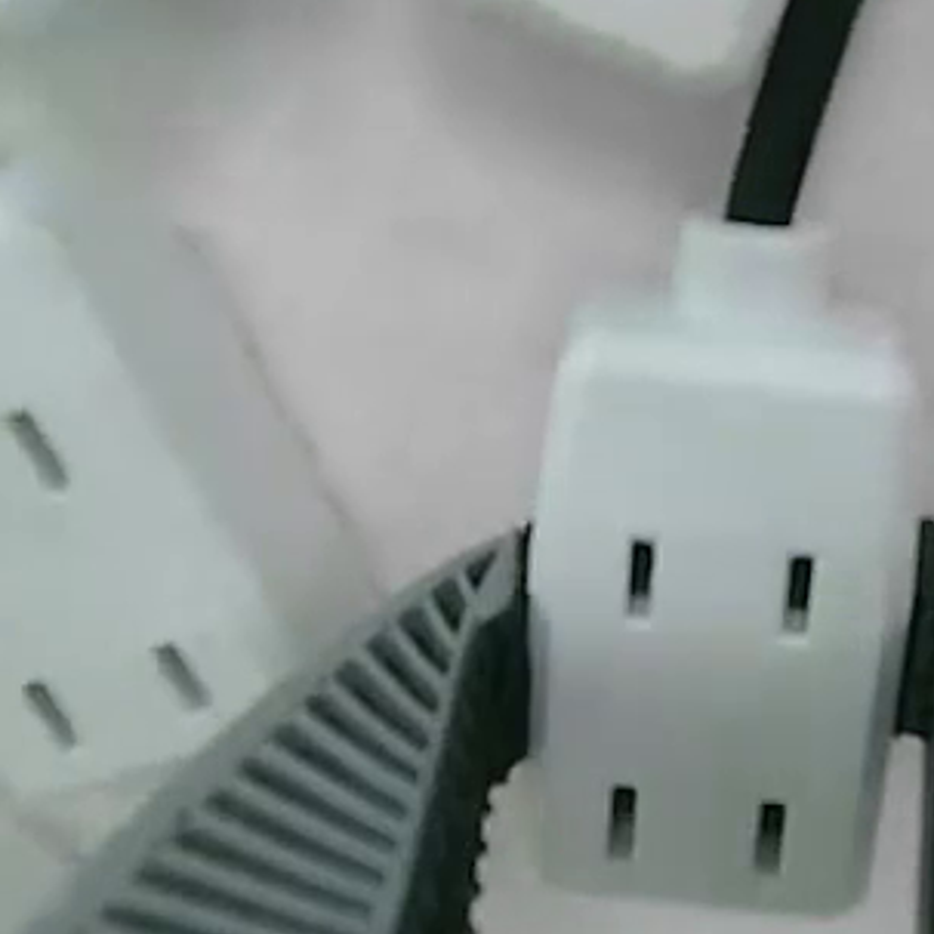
The camera's distance to the white socket block near (722, 448) comes out to 10.0 centimetres.
Measured along its longest side, the white socket block near (722, 448) is about 5.3 centimetres.
Measured across, the white socket block near (722, 448) comes to 2.8 centimetres.
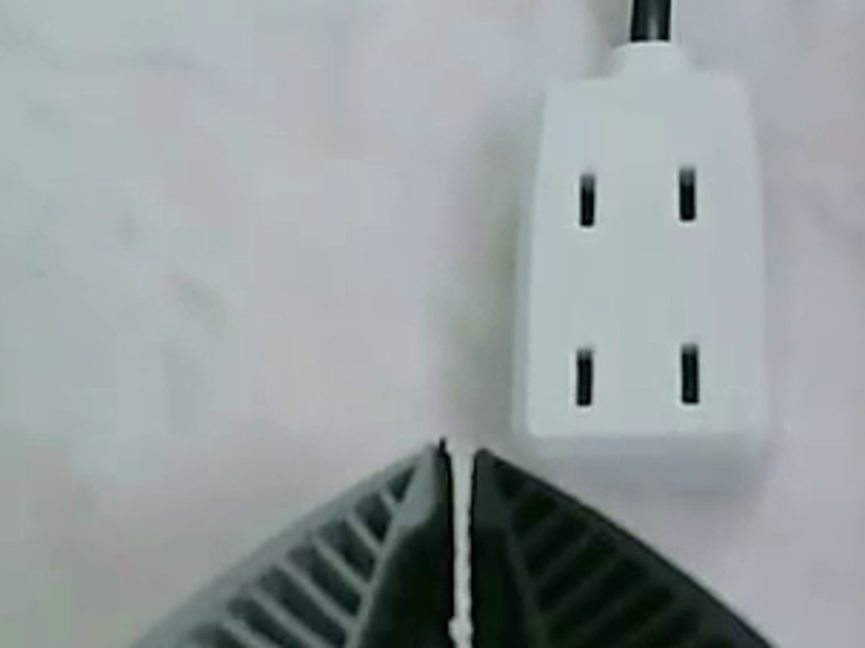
The camera's distance to the white outlet socket near (640, 261) comes out to 14.8 centimetres.
Measured along its longest side, the white outlet socket near (640, 261) is about 5.5 centimetres.
Measured across, the white outlet socket near (640, 261) comes to 2.8 centimetres.
